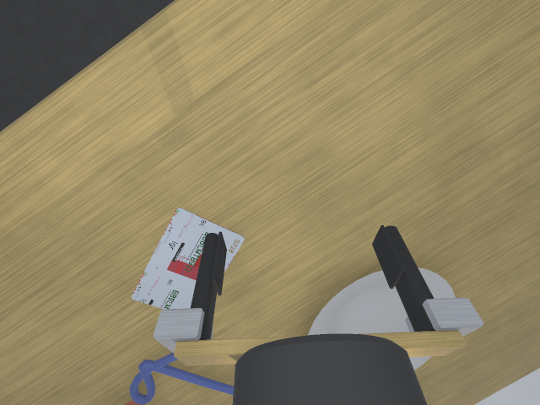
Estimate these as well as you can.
end effector tip to pixel (415,49) distance (cm): 14.3
measured fingertip distance to the card at pixel (180,261) (cm): 9.4
pixel (508,223)/pixel (47,148) closer to jaws: pixel (47,148)
